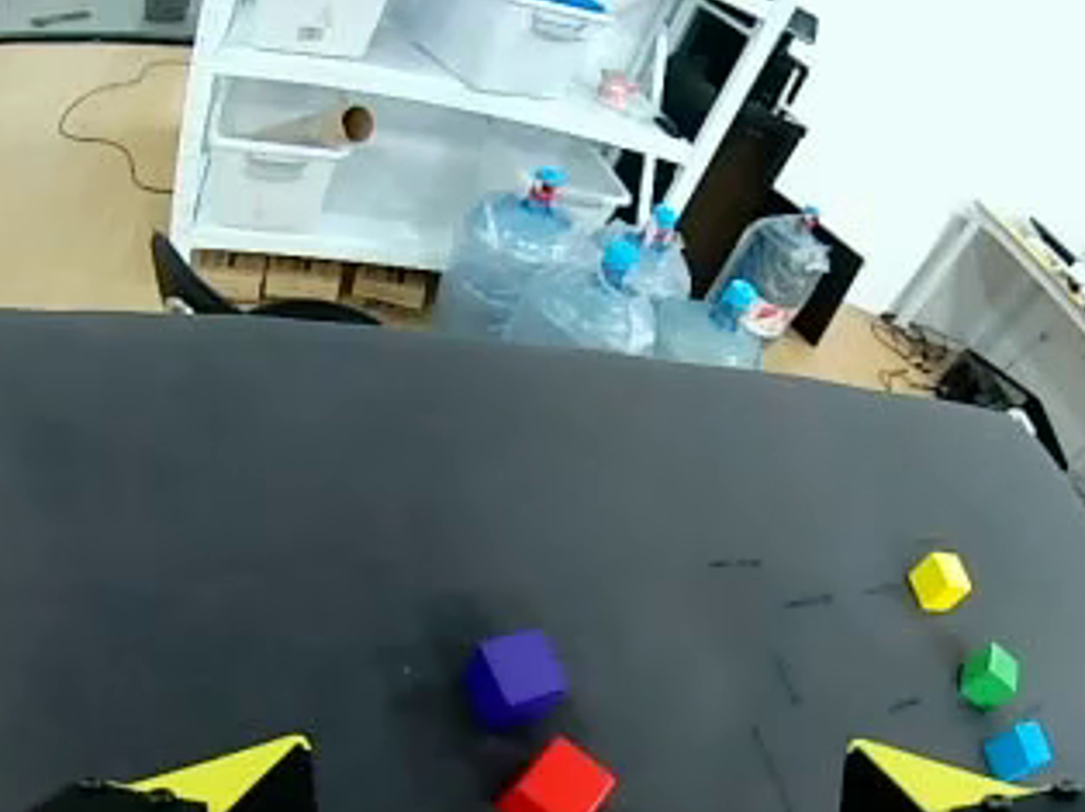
To fit around the small purple cube at (516, 678), the fingers should spread 3.9 cm.
The photo places the small purple cube at (516, 678) at a depth of 28.4 cm.
Taking depth into account, the red cube at (554, 799) and the green cube at (993, 675) are 32.5 cm apart.
